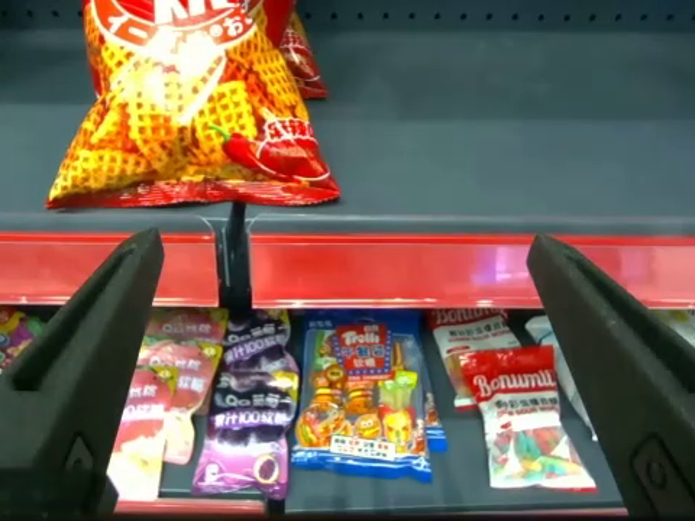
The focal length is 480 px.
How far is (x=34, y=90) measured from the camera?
327 mm

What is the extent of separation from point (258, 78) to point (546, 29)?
352 millimetres

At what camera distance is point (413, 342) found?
0.589m

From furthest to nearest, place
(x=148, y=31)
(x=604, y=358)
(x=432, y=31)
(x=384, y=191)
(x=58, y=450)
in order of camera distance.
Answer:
(x=432, y=31) → (x=384, y=191) → (x=148, y=31) → (x=604, y=358) → (x=58, y=450)

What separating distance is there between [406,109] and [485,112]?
5.7 centimetres

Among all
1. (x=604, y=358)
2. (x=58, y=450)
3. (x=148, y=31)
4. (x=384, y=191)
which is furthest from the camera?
(x=384, y=191)

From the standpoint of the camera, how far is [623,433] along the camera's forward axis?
0.291ft

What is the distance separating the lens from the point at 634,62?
42.1 centimetres

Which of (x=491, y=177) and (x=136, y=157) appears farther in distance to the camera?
(x=491, y=177)

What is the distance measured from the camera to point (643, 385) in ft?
0.272

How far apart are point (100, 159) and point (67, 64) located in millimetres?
196

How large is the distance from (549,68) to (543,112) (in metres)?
0.078

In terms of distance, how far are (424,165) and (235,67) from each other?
128 millimetres

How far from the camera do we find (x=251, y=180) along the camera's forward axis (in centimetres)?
24.5

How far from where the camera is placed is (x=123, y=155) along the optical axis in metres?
0.222

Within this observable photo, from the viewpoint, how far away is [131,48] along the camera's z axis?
8.35 inches

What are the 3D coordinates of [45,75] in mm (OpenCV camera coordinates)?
(-229, -140, 342)

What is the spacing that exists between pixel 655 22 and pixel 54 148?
1.760 feet

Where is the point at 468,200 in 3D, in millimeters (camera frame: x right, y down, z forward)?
(67, -34, 272)

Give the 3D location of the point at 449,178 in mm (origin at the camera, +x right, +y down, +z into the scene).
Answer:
(60, -48, 285)

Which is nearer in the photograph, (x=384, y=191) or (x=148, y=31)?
(x=148, y=31)

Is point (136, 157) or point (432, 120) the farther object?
point (432, 120)

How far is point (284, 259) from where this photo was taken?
0.251m
